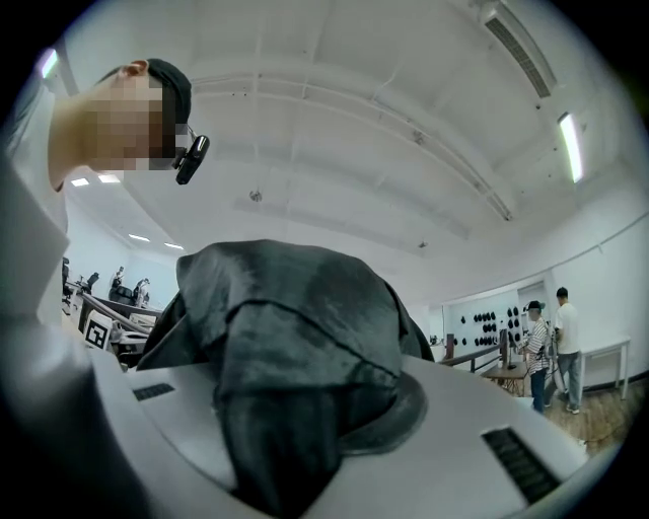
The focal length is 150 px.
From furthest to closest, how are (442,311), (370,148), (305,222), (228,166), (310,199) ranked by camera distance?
(442,311) > (305,222) > (310,199) > (228,166) > (370,148)

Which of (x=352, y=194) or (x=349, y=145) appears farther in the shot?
(x=352, y=194)

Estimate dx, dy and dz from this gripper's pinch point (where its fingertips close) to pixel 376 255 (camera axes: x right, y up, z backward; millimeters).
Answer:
(1635, 336, -4522)

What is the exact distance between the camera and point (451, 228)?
2.894 metres

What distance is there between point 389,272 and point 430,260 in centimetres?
157.8

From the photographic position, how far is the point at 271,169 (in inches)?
91.21

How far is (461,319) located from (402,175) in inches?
191.96

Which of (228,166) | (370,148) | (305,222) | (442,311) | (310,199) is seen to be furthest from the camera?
(442,311)

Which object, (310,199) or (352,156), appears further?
(310,199)

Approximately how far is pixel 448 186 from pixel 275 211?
354.3 cm

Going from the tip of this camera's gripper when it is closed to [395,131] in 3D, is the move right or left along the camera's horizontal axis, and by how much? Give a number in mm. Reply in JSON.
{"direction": "right", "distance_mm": 858}

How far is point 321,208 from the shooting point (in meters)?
3.180

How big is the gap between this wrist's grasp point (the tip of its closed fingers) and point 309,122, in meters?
2.414

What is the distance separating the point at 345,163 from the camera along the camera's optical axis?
2.142m

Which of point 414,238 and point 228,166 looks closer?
point 228,166

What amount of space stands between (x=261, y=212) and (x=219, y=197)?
1000mm

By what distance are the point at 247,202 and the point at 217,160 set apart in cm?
112.5

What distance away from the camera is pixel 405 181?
88.63 inches

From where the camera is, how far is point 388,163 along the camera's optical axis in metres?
2.007

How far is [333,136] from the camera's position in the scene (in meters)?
1.740

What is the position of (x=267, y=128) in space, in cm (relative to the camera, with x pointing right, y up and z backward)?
(-79.0, 189.5, -163.3)

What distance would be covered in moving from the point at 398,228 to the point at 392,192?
1160 millimetres

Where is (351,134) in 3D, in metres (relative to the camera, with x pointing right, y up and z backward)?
(0.362, 1.759, -1.680)

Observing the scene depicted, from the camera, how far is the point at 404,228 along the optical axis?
3409 mm

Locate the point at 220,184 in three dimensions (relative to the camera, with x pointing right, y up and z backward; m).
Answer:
(-2.041, 1.578, -2.482)

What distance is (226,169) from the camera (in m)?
2.212

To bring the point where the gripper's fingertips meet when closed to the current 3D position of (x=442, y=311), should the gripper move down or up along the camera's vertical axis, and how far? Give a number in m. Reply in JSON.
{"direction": "down", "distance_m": 1.570}
